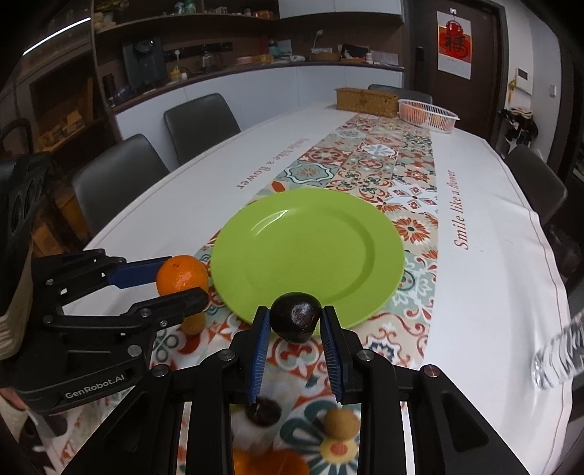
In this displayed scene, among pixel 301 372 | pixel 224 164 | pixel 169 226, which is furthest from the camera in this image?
pixel 224 164

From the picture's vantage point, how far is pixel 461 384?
5.45 inches

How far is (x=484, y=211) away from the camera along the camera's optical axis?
0.302 metres

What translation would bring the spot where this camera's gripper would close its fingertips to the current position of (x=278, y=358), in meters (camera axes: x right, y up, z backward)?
(-0.016, -0.058, -0.052)

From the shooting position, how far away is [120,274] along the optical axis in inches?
4.86

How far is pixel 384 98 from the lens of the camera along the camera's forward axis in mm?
680

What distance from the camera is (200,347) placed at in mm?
191

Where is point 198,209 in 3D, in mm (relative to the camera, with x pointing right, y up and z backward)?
(-166, 72, -354)

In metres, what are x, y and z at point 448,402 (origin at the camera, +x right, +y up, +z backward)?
(0.049, -0.048, -0.047)

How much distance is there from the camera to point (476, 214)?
0.974 ft

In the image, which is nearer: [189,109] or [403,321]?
[403,321]

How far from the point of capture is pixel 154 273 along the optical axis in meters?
0.148

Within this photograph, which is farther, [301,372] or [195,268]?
[301,372]

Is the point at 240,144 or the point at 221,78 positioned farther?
the point at 221,78

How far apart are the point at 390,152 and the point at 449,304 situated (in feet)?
1.307

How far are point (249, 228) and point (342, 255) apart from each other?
12.1cm

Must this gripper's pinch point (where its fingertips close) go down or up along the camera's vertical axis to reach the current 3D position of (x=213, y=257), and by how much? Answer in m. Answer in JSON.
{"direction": "up", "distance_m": 0.030}

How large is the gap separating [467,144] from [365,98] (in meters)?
0.435

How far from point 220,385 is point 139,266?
12.3 cm

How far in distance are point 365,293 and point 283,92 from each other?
1.784 meters

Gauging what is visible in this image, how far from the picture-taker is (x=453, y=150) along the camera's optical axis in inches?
19.77

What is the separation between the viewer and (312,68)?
4.648ft

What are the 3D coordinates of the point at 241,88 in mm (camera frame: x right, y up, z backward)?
(-331, 1001, -1094)

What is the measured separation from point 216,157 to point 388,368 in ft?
1.896

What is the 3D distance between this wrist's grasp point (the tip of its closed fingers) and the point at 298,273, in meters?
0.111

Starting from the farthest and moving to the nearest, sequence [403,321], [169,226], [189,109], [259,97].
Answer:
1. [259,97]
2. [189,109]
3. [169,226]
4. [403,321]

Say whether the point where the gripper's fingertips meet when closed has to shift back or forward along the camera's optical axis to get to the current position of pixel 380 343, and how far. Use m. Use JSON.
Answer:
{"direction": "forward", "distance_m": 0.053}
